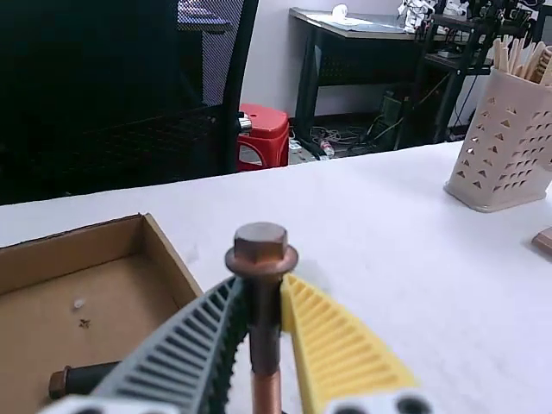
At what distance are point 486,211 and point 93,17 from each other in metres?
0.608

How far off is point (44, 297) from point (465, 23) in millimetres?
1840

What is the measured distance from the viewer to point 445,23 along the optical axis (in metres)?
1.704

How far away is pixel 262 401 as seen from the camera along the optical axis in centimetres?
13.4

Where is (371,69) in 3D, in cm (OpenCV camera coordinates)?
(50.8, -75.1, 210.0)

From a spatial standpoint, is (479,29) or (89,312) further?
(479,29)

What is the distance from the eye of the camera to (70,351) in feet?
0.913

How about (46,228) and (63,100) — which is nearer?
(46,228)

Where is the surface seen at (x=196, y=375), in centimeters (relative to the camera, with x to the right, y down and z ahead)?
(-1.8, 3.7, 8.7)

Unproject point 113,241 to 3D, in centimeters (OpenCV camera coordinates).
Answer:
(-14.4, 2.9, 34.4)

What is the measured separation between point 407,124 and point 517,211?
162.8 cm

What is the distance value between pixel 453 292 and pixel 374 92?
2216 mm

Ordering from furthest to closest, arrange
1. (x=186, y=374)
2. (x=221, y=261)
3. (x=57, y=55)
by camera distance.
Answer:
(x=57, y=55) > (x=221, y=261) > (x=186, y=374)

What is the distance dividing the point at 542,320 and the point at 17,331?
41.9cm

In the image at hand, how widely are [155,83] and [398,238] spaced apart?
1.652 ft

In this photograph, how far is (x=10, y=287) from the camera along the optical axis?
0.310 meters

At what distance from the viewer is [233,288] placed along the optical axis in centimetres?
12.0

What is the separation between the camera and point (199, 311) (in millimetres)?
107

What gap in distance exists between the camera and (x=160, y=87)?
694 millimetres

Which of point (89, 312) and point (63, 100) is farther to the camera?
point (63, 100)

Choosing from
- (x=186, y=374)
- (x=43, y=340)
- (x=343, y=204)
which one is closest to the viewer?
(x=186, y=374)

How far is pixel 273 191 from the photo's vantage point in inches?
19.05

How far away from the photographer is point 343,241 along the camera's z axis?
1.324 ft
